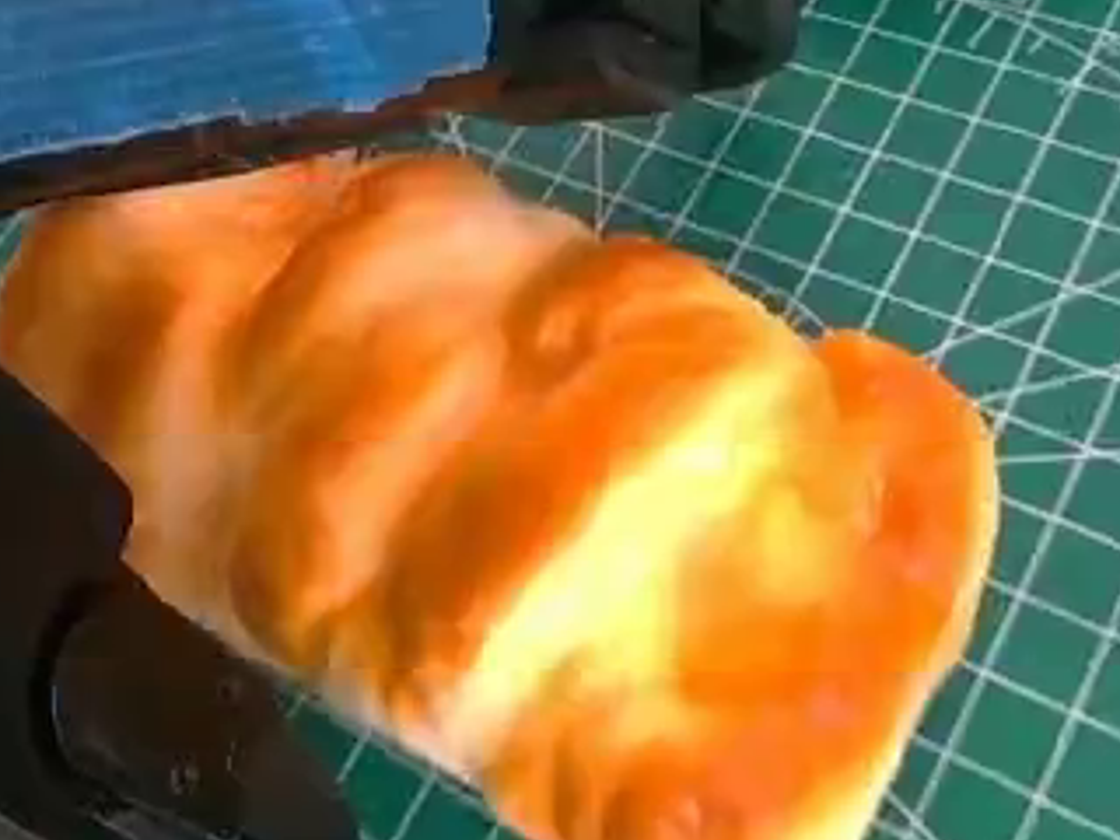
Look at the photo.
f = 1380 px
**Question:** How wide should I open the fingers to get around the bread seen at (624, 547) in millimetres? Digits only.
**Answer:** 55

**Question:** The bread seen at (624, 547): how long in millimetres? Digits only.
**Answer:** 109

